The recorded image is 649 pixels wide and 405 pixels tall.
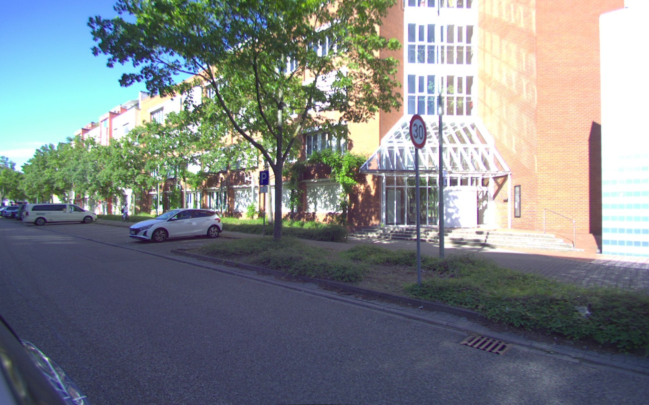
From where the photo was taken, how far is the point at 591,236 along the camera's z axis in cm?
1432

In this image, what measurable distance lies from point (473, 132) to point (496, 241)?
9.07 m

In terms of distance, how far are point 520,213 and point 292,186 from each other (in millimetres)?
13826

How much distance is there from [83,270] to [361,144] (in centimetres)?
1598

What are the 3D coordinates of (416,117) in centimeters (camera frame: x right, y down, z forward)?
(164, -137, 572)

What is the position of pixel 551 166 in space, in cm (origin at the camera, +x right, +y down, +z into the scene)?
(1132, -165, 1644)

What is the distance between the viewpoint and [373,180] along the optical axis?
2013 centimetres

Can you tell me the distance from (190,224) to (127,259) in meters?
5.62

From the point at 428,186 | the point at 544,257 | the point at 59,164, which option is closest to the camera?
the point at 544,257

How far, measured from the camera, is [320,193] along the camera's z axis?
23.5 meters

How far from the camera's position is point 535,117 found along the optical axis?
16647 mm

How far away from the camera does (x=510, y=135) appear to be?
1864 cm

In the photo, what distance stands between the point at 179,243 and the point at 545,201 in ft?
56.2

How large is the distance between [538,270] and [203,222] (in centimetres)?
1345

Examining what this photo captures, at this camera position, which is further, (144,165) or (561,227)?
(144,165)

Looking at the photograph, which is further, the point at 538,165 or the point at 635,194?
the point at 538,165

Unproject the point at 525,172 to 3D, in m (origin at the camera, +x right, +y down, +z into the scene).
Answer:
(10.60, -1.42, 17.35)

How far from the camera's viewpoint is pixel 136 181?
3271 centimetres

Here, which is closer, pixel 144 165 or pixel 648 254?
pixel 648 254

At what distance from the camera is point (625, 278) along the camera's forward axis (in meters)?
7.32

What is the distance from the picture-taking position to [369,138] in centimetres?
2038

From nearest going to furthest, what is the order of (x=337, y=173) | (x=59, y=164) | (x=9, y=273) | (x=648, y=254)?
1. (x=9, y=273)
2. (x=648, y=254)
3. (x=337, y=173)
4. (x=59, y=164)

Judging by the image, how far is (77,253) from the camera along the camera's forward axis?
11.2m
